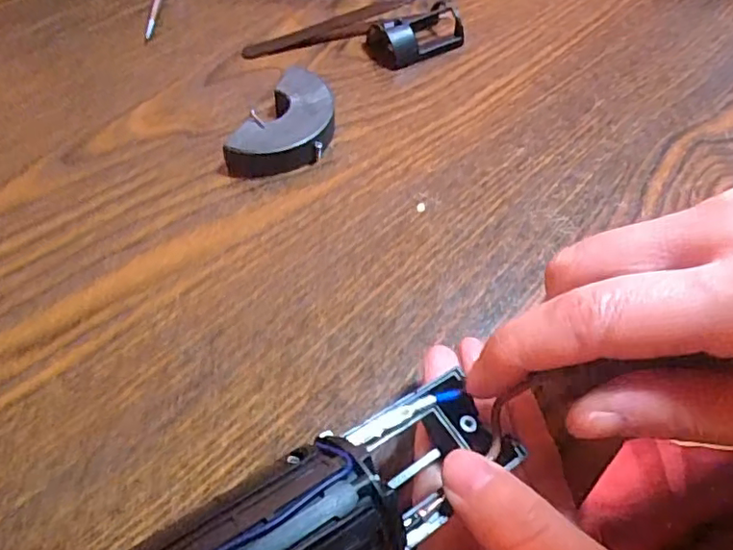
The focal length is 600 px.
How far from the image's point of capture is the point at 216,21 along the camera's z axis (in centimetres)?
33.2

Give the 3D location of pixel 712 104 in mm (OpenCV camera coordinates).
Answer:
(172, -85, 296)

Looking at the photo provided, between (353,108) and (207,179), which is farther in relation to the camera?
(353,108)

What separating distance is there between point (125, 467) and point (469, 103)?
0.221 meters

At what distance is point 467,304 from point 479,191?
6.0cm

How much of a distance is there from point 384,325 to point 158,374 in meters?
0.080

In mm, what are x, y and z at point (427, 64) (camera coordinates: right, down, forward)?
(32, -110, 312)

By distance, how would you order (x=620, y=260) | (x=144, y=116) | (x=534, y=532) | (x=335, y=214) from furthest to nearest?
(x=144, y=116) → (x=335, y=214) → (x=620, y=260) → (x=534, y=532)

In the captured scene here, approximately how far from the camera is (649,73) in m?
0.311

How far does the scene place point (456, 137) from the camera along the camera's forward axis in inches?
10.96

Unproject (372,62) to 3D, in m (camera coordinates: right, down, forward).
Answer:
(0.003, -0.112, 0.314)

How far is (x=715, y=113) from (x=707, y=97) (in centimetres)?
1.3

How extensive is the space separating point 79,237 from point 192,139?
0.070m

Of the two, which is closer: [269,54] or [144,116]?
[144,116]

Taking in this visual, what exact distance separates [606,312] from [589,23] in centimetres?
26.3

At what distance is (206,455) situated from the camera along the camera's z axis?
0.613ft

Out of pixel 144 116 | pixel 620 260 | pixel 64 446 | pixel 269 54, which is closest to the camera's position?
pixel 620 260

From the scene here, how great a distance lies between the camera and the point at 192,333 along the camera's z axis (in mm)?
213

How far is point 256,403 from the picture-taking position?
197 millimetres

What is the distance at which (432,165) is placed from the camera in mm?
267

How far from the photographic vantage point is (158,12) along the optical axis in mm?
336

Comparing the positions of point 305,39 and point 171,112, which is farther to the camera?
point 305,39

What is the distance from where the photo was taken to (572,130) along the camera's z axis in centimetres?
28.3
